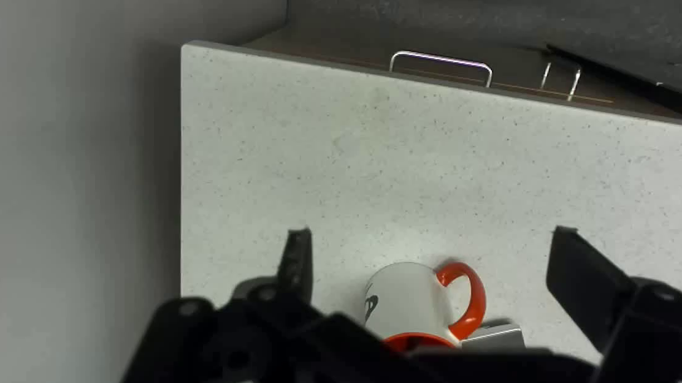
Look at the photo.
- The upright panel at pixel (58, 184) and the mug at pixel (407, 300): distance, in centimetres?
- roughly 31.5 cm
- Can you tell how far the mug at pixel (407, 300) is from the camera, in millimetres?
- roughly 381 mm
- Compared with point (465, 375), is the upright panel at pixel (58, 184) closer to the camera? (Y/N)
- N
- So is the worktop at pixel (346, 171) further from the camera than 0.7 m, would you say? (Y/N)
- N
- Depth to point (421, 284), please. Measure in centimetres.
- roughly 40.3 cm
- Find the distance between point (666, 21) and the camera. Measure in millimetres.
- roughly 971 mm
